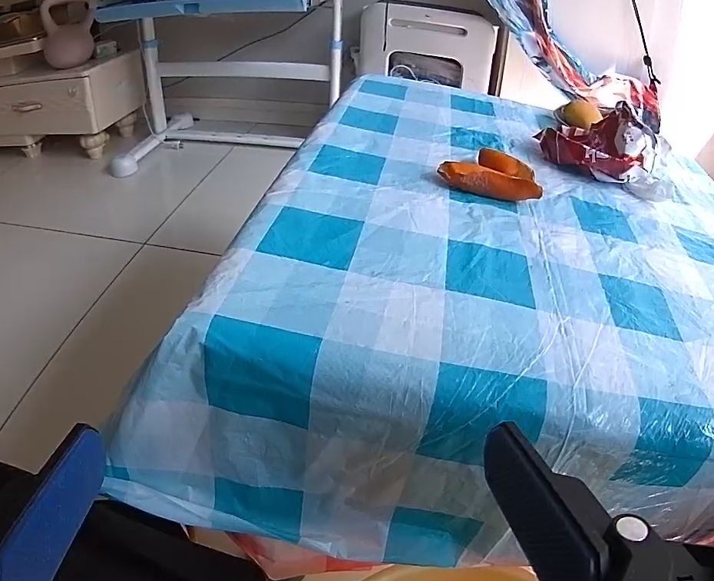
**Depth check: is point (628,546) in front of point (121,221) from the camera's point of view? Write 1 for yes and 0 for no.**
1

**How far from the camera would you say the blue-checked tablecloth located at (487,295) is? Report lengths in centimetres.**
26.1

**Locate a colourful foil bag and estimate the distance from the camera (centimetres).**
(533,18), 97.4 centimetres

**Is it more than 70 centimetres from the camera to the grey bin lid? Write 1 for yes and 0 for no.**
no grey bin lid in this image

**Which object has the greater depth, the crumpled red wrapper or point (521,340)?**
crumpled red wrapper

